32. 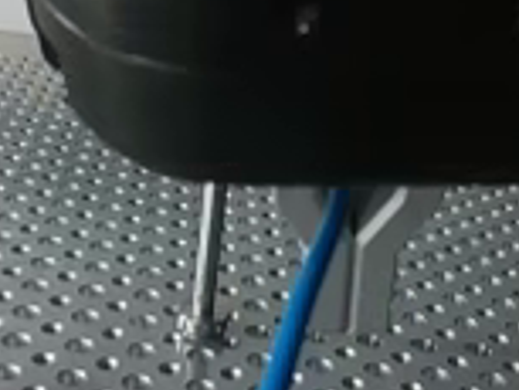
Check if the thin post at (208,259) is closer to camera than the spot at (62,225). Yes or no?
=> yes
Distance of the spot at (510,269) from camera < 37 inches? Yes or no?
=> yes
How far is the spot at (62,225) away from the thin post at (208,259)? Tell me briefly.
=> Around 4.0 inches.
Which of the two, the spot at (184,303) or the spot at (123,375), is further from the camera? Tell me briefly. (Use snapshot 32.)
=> Farther: the spot at (184,303)
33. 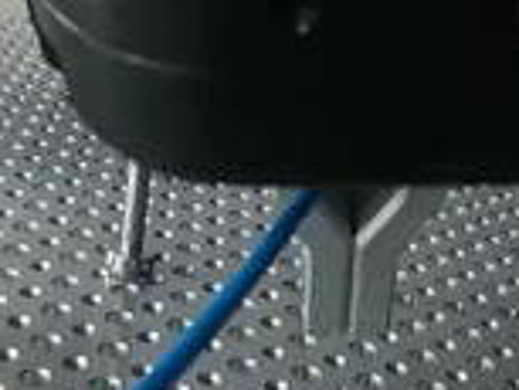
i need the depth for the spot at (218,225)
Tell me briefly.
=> 16.1 inches.
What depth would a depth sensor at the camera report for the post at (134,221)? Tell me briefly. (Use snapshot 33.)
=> Approximately 14.0 inches.
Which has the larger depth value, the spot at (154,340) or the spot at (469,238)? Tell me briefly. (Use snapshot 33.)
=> I think the spot at (469,238).
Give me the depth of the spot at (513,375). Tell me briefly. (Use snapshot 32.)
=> About 13.8 inches from the camera.
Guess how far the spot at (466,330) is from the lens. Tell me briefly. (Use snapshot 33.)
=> Approximately 14.2 inches.
